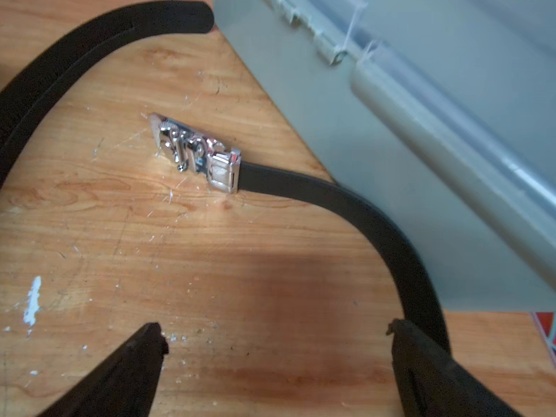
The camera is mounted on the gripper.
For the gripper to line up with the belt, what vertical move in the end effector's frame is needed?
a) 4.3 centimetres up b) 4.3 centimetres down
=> a)
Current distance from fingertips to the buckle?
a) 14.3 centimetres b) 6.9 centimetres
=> a)
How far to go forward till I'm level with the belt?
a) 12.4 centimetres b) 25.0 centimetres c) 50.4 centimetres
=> a)
